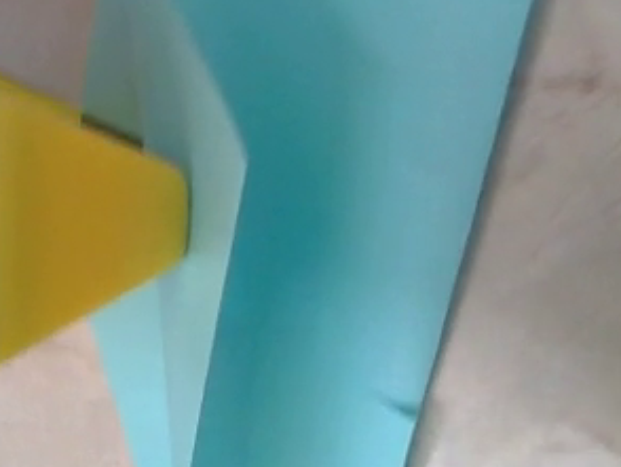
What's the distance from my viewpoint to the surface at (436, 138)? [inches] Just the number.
5.0
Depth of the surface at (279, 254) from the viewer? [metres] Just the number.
0.146
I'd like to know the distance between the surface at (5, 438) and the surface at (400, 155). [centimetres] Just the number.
13.1
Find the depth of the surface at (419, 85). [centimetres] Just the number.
12.9
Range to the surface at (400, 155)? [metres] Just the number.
0.131
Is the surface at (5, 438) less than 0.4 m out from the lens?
yes
